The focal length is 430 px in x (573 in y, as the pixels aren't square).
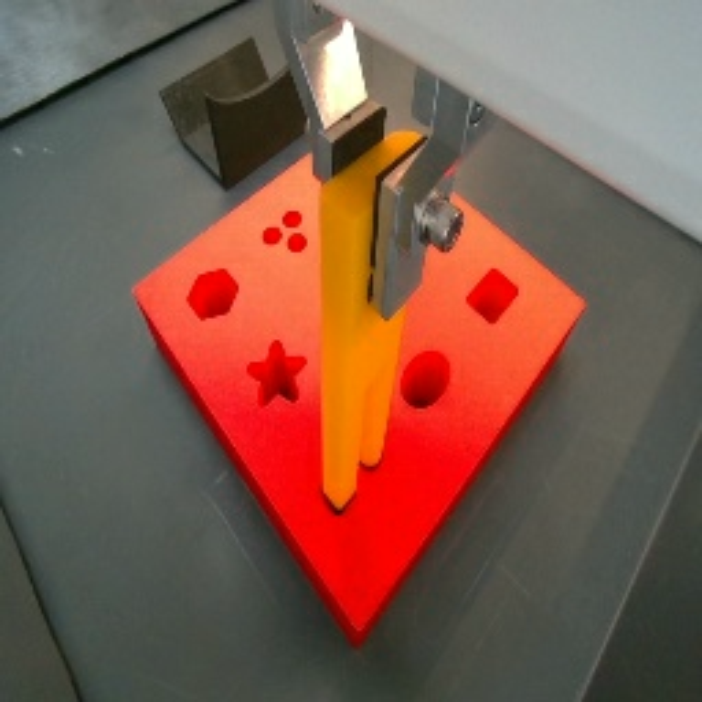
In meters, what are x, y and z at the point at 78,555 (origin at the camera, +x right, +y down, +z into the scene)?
(-0.166, 0.095, 0.267)

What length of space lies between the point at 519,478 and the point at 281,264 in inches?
7.87

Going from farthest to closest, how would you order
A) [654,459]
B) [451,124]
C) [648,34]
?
1. [654,459]
2. [451,124]
3. [648,34]

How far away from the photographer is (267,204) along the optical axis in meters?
0.335

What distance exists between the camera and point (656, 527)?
0.908ft

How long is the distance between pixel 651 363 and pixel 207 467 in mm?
342

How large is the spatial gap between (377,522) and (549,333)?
153 mm

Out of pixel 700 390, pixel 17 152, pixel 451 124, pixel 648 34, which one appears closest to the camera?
pixel 648 34

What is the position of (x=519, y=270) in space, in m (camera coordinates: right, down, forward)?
(0.128, -0.045, 0.309)

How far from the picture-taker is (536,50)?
6.2cm

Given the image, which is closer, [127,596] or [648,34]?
[648,34]

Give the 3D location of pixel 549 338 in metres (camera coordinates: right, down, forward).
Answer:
(0.137, -0.008, 0.282)

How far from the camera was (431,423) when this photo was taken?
25.5 centimetres

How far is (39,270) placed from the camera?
14.62 inches

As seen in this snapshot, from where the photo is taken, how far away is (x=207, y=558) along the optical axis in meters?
0.267

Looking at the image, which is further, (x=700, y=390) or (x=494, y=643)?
(x=700, y=390)

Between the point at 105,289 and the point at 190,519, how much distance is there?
0.591 feet

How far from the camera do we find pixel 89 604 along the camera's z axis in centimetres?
25.5

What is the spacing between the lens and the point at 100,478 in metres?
0.289

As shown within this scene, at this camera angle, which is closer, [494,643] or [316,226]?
[494,643]

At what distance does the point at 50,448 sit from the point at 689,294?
51.4 centimetres

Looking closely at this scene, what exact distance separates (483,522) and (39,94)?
0.557m

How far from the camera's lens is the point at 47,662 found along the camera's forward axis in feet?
0.756
